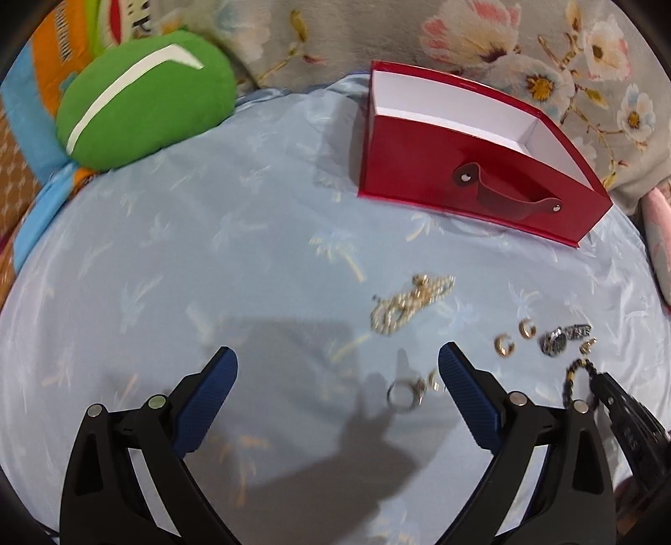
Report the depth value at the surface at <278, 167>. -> Approx. 27.1 centimeters.
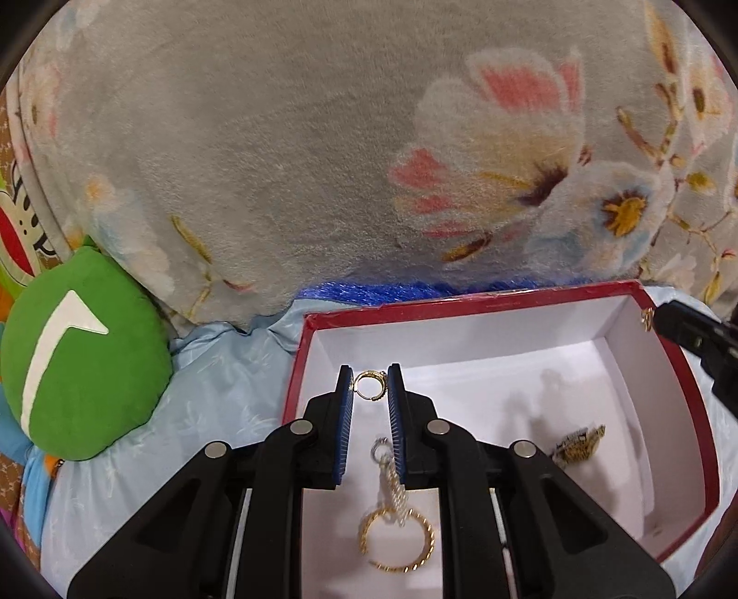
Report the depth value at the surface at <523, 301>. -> Approx. 21.2 centimeters.
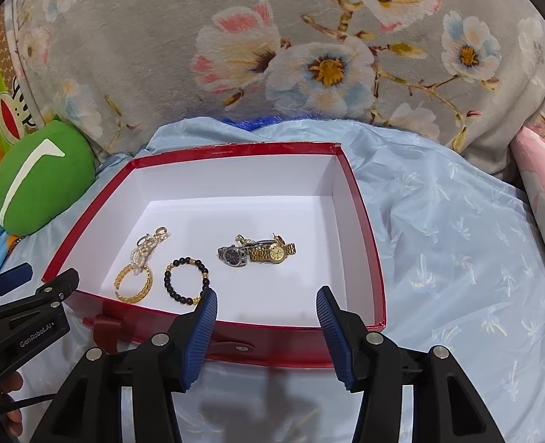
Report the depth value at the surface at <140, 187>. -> Approx. 35.9 centimeters.
